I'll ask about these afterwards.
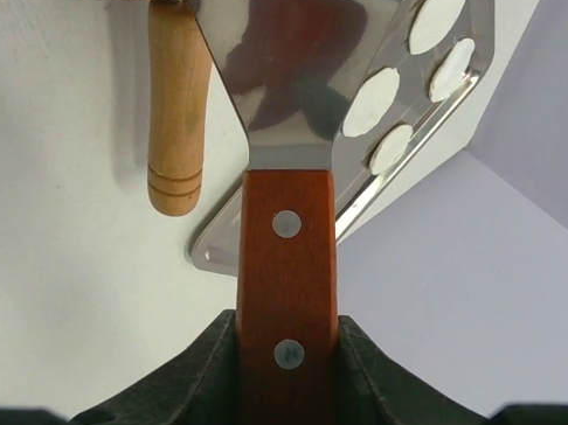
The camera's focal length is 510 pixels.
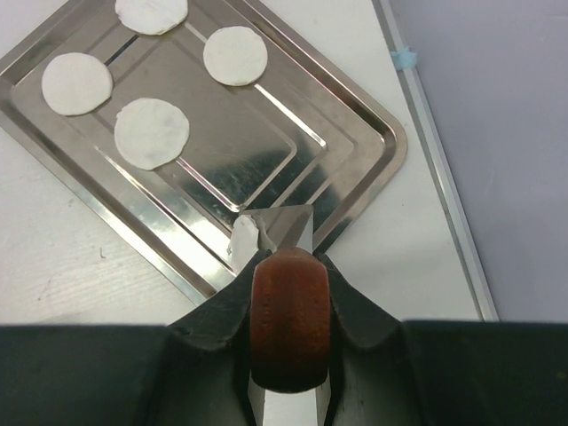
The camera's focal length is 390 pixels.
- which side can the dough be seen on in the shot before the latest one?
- right
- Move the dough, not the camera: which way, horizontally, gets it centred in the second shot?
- right
